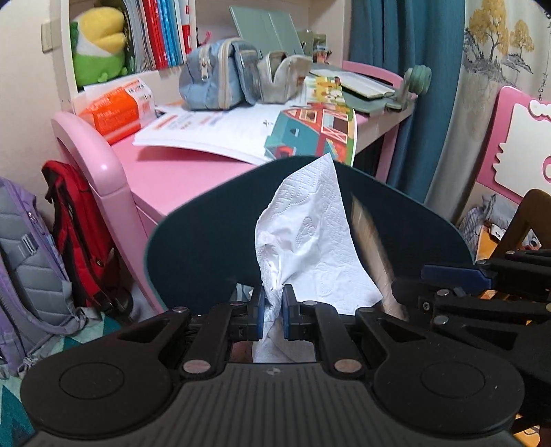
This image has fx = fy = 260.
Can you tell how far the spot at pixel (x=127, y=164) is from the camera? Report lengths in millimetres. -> Approx. 273 mm
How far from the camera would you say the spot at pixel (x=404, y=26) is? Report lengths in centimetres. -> Approx. 70.5 cm
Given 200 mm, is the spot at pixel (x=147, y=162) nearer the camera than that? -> No
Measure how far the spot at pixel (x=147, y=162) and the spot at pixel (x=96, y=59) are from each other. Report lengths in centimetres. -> Approx. 32.0 cm
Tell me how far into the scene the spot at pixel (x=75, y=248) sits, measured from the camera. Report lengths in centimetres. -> Approx. 40.8 cm
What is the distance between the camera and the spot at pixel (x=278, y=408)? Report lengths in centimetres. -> Approx. 4.6 cm
